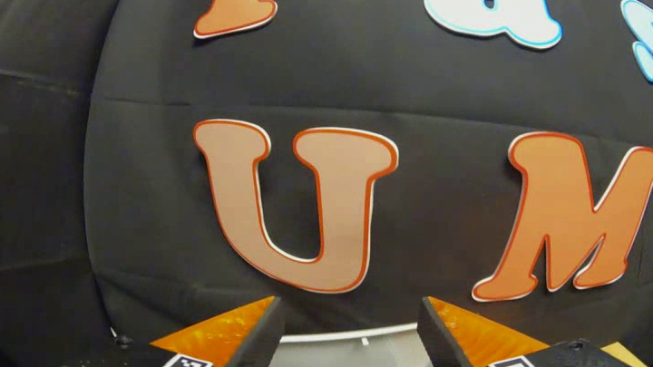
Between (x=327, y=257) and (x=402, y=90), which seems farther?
(x=327, y=257)

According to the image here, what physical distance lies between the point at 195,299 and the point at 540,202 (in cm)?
67.1

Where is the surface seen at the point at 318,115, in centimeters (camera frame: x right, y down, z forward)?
(-1.2, -11.0, 40.5)

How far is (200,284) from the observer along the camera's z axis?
52.0cm

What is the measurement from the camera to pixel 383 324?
0.460 m

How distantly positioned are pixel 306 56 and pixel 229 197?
281mm

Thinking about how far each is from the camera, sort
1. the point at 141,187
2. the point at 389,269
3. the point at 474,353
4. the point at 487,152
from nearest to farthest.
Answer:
the point at 474,353 → the point at 487,152 → the point at 389,269 → the point at 141,187

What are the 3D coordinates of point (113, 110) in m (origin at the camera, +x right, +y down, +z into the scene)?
(-0.443, -0.158, 0.462)

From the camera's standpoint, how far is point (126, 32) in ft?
1.440

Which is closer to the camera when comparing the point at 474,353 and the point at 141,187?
the point at 474,353

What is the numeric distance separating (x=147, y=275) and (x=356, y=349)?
502 mm

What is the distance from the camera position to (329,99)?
401 millimetres

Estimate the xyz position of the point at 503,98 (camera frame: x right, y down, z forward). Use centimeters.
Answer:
(25.5, -13.8, 34.7)

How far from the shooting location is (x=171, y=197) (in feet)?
1.597

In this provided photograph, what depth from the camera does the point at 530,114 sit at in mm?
339

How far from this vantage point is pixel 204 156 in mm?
457

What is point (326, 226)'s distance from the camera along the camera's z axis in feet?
1.345

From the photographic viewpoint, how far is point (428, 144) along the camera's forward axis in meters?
0.378

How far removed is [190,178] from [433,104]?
1.377 ft

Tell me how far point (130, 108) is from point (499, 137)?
65.5cm

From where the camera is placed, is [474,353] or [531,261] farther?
[531,261]

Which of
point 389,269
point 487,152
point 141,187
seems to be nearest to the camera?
point 487,152

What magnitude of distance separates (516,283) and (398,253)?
0.220 meters
